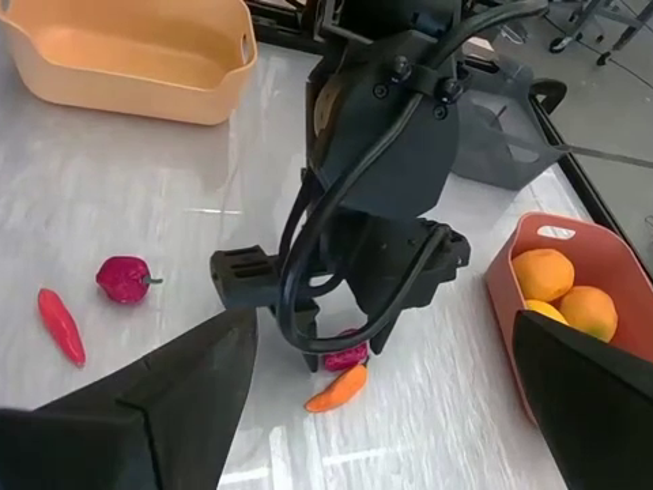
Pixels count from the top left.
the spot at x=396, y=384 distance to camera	35 centimeters
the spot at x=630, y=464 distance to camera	7 centimeters
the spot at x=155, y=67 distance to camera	48 centimeters
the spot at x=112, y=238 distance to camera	35 centimeters
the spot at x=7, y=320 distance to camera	29 centimeters
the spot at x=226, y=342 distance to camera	9 centimeters
